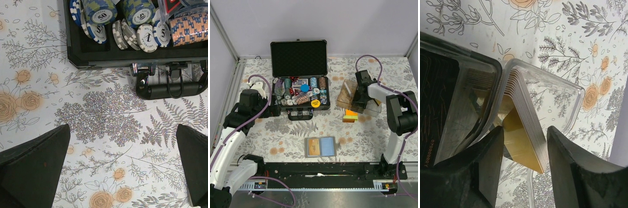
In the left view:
What's the spacing between the jaw tips and the chip case near (167, 85) in m?
0.181 metres
